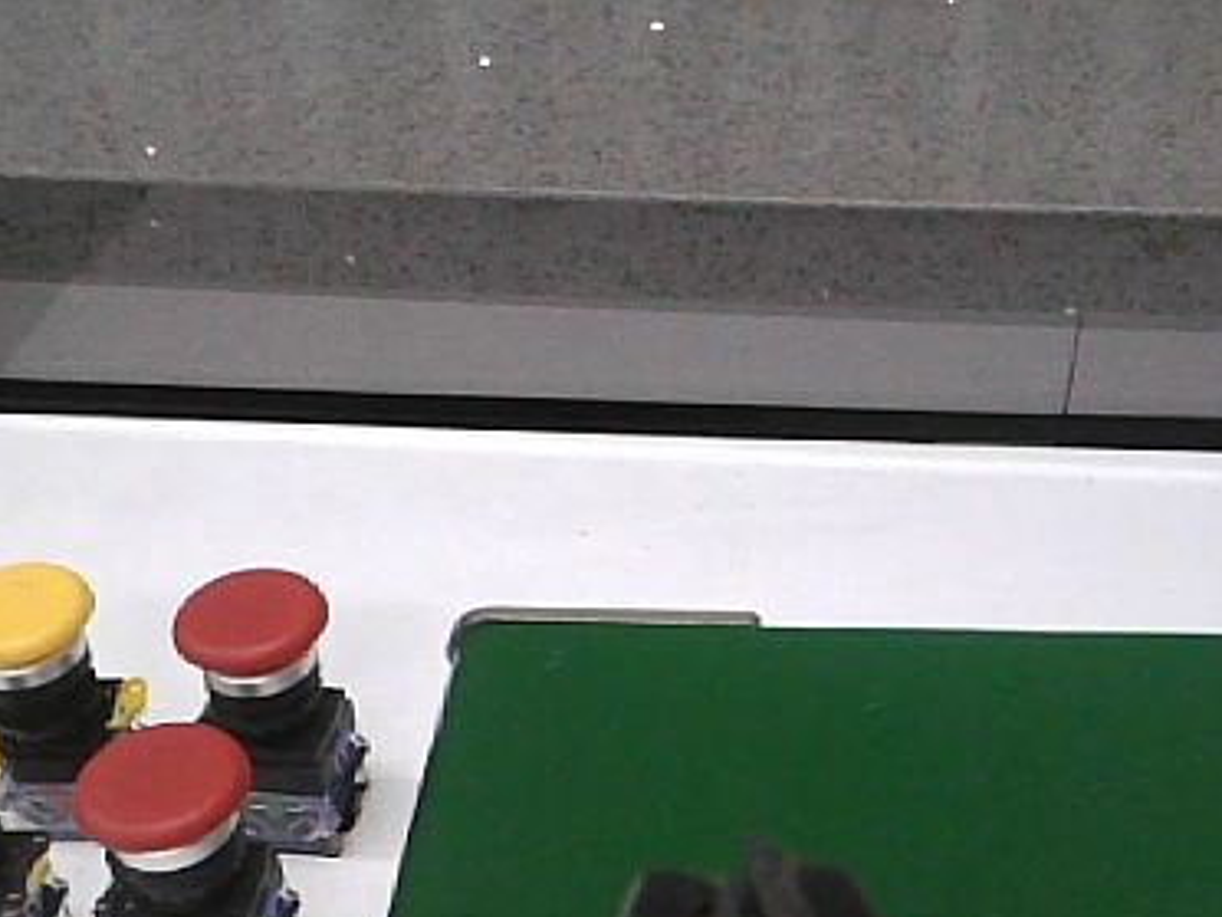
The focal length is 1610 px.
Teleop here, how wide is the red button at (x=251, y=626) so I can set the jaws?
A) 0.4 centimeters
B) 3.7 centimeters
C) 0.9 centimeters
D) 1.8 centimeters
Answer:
B
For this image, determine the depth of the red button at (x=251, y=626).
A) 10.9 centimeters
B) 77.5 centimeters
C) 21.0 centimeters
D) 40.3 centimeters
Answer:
D
